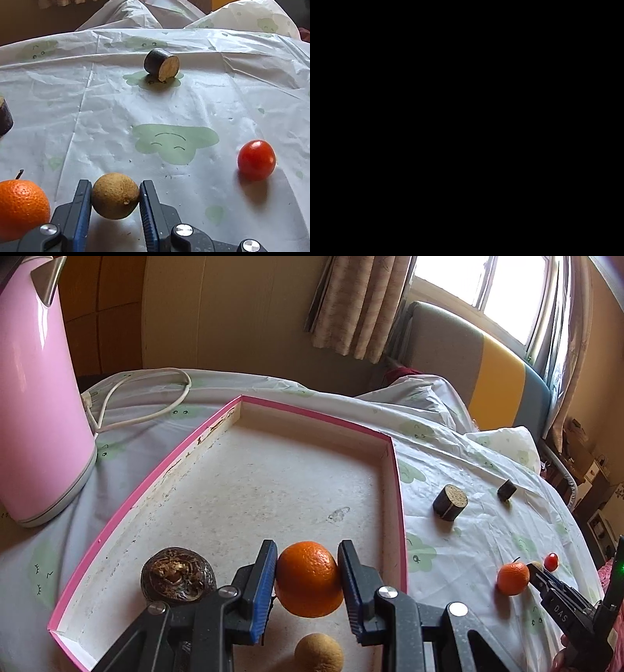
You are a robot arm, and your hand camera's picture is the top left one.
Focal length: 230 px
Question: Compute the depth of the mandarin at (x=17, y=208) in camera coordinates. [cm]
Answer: 9.3 centimetres

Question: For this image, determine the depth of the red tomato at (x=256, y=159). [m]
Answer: 0.142 metres

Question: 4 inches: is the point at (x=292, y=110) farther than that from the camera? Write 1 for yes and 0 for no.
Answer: 1

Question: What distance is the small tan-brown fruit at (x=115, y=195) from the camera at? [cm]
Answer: 10.6 centimetres

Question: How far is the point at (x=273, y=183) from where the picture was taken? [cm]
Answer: 14.7 centimetres

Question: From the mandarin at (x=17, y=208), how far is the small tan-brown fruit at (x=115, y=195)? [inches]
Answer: 2.0 inches

